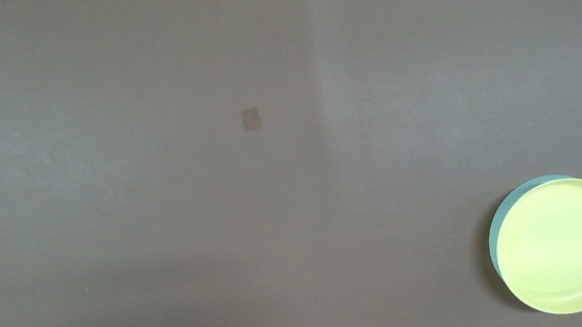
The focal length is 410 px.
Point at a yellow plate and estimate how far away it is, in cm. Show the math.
Pixel: (559, 249)
Endpoints: (560, 179), (560, 312)
Size in the image = 312 - 179 = 133 px
Physical size ≈ 18.8 cm
Distance = focal length * physical size / size in the image = 410 * 18.8 / 133 = 58.0 cm
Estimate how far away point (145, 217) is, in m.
0.576
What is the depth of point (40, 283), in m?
0.586
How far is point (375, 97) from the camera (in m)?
0.558
